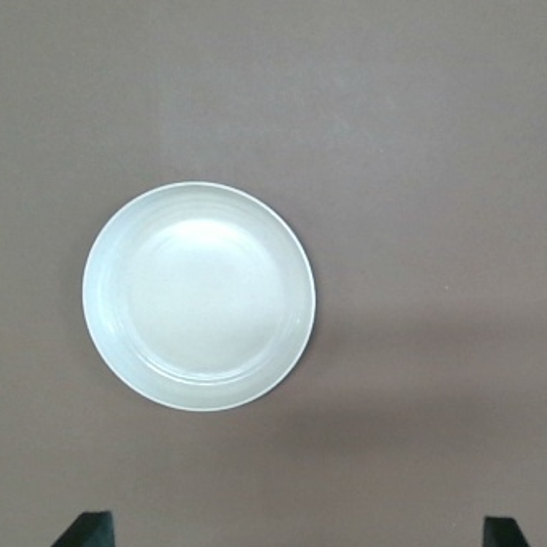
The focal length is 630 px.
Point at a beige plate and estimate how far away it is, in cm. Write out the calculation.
Pixel: (198, 295)
Edge pixels: (83, 296), (316, 296)
Size in pixels = 316 - 83 = 233 px
Real size: about 20.0 cm
Distance from the camera = focal length * real size / size in pixels = 630 * 20.0 / 233 = 54.1 cm
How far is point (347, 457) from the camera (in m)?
0.584
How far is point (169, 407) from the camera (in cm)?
55.1
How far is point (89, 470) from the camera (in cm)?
58.3
